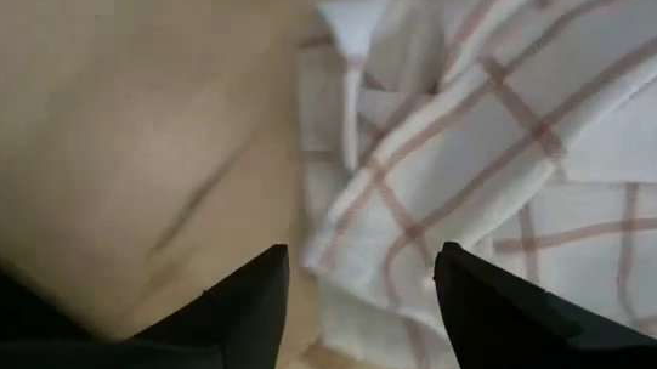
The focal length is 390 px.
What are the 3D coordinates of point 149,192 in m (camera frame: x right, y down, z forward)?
(-0.090, 0.004, 0.198)

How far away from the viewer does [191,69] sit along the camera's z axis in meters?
0.187

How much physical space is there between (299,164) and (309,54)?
53 millimetres

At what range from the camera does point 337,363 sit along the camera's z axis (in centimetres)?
21.9

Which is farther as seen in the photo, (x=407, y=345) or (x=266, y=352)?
(x=407, y=345)

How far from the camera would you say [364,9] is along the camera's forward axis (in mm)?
183

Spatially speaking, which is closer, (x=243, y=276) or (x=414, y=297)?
(x=243, y=276)

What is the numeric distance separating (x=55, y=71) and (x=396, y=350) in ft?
0.732

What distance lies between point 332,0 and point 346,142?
0.216 ft

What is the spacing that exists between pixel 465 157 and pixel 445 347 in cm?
10.5

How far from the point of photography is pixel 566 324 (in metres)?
0.062

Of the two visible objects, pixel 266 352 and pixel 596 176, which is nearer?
pixel 266 352

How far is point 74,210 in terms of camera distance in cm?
19.8

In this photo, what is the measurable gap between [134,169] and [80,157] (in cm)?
2.6

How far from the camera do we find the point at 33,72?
0.607ft

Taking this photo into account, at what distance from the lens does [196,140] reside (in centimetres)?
19.4

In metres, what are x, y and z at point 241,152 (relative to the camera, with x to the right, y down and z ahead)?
(-0.043, -0.016, 0.195)

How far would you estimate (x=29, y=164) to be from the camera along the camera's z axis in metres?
0.193

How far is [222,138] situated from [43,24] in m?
0.096

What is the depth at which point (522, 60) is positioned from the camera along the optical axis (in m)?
0.187

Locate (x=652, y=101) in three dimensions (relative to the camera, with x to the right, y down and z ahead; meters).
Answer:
(0.161, -0.041, 0.194)
